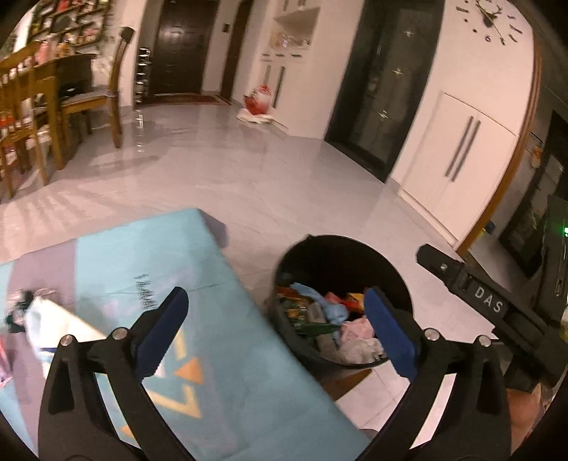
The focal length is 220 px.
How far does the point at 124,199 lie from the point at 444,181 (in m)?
1.926

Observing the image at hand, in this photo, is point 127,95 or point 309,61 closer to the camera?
point 309,61

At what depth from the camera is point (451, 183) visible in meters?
1.117

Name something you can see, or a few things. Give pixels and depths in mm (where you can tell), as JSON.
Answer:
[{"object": "black round bin", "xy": [330, 262], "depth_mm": 368}, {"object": "light blue cloth", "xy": [220, 355], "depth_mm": 212}, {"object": "dining table", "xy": [52, 112]}]

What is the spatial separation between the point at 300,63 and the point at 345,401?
2398 mm

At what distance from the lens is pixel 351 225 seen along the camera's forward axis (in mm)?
1082

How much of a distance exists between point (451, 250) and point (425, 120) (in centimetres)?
96.2

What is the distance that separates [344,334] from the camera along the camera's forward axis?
0.294 meters

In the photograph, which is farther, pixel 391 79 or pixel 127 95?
pixel 127 95

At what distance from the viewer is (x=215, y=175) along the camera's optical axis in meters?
1.166

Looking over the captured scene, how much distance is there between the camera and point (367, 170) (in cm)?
182.6

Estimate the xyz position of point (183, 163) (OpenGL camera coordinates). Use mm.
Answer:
(-568, 394, -1210)

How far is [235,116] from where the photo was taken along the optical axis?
234.5 cm

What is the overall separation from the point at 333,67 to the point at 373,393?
7.995ft

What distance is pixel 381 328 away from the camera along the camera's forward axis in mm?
85

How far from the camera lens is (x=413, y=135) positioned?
1318 mm

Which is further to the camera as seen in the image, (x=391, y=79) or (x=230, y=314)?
(x=391, y=79)

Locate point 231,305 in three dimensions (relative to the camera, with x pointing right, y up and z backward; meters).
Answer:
(-0.057, -0.099, -0.264)
